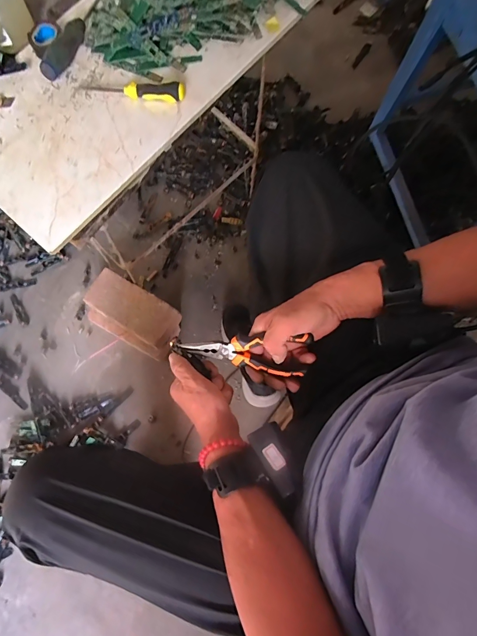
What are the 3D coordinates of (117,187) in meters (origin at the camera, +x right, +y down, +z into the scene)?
(-0.169, -0.171, 0.466)

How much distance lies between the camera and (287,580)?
271 mm

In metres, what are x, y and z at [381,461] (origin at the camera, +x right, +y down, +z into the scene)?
(0.115, 0.122, 0.287)

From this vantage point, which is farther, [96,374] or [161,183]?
[161,183]

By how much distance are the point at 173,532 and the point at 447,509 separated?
0.767 ft

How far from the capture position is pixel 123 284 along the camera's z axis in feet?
2.594

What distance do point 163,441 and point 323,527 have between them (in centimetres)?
56.3

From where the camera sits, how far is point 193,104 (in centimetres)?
50.5

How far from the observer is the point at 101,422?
0.764 m

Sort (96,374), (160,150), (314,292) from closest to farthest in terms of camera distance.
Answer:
(314,292)
(160,150)
(96,374)

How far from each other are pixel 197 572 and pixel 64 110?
0.611 m

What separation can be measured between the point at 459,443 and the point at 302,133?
33.99 inches

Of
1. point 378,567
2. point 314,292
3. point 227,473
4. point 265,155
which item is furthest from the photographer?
point 265,155

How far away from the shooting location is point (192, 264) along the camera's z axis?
92.7cm

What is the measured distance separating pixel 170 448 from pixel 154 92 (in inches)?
27.04

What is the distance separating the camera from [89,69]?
52.2cm

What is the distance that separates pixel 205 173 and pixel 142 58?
17.74 inches

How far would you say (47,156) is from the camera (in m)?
0.477

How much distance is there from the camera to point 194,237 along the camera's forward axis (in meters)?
0.936

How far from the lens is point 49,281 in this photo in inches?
34.42

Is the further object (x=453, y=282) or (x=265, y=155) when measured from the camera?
(x=265, y=155)

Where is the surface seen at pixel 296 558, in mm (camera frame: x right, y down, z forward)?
(50, 217, 291)

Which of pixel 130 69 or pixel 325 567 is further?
pixel 130 69
